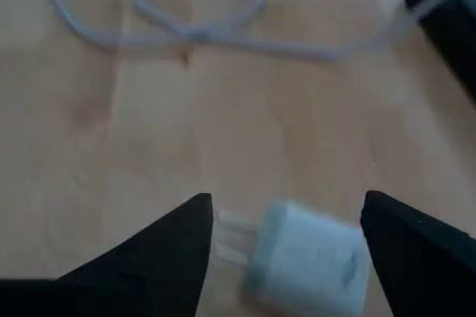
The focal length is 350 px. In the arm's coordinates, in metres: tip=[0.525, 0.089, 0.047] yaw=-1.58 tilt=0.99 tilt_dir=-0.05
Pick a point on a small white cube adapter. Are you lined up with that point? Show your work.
Small white cube adapter: at (306, 259)
Where the gripper would land if it went straight down: (275, 239)
Gap right in the image ≈ 0.010 m
Gap up in the image ≈ -0.009 m
Image right, in the arm's axes = (cos(yaw), sin(yaw)) = (cos(-1.58), sin(-1.58)) = (-0.009, -1.000)
Image up, in the arm's axes = (-sin(yaw), cos(yaw)) = (1.000, -0.009)
Move = gap right × image right + gap up × image up = 0.010 × (-0.009, -1.000) + (-0.009) × (1.000, -0.009) = (-0.009, -0.010) m
Target = tip + move = (0.525, 0.089) + (-0.009, -0.010) = (0.516, 0.079) m
Length of the move = √((-0.009)² + (-0.010)²) = 0.013 m
Lined up (within 0.02 m)? 0.013 < 0.02, so yes
